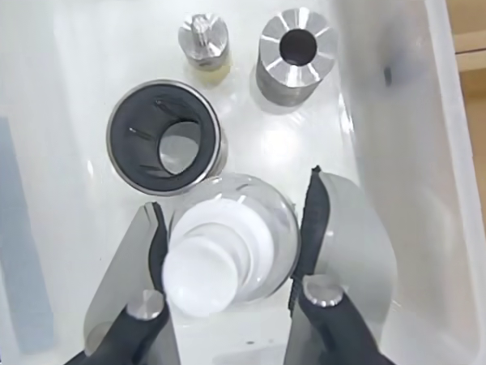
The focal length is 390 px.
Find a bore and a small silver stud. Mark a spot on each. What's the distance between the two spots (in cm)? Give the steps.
Bore: at (295, 58), depth ~ 18.7 cm
Small silver stud: at (202, 41), depth ~ 18.7 cm
Gap across the image ~ 4.6 cm
Depth gap = 18.7 - 18.7 = 0.0 cm
Straight-line distance = sqrt(gap across the image**2 + depth gap**2) = sqrt(4.6**2 + 0.0**2) = 4.6 cm
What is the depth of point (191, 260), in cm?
8.3
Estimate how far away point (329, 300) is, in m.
0.086
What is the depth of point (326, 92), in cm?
23.6
